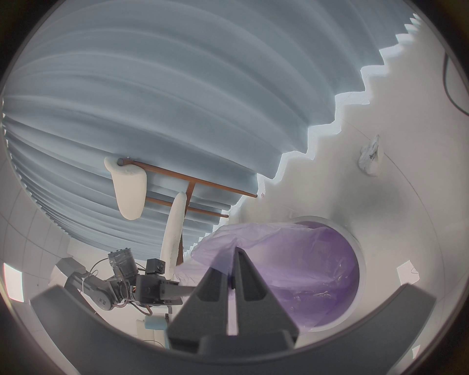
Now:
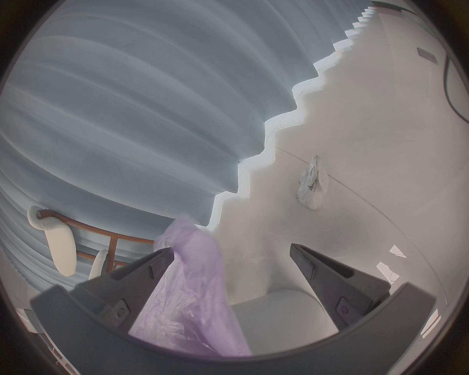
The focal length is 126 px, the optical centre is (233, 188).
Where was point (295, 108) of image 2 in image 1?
[364, 89]
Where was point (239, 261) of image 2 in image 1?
[301, 209]
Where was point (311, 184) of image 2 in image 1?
[372, 154]
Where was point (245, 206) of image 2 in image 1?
[311, 165]
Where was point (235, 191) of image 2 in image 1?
[305, 151]
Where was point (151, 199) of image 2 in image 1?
[234, 150]
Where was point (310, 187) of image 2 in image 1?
[370, 156]
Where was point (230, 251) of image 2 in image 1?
[293, 201]
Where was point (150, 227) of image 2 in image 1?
[224, 175]
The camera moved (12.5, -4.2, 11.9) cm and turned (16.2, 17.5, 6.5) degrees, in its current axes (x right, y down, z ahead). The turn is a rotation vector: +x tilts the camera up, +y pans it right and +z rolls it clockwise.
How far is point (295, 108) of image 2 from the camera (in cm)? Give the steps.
In image 1: (364, 89)
Lens distortion: too large to triangulate
Depth ≈ 36.1 cm
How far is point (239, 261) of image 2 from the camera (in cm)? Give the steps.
In image 1: (301, 209)
Lens distortion: too large to triangulate
Depth ≈ 38.5 cm
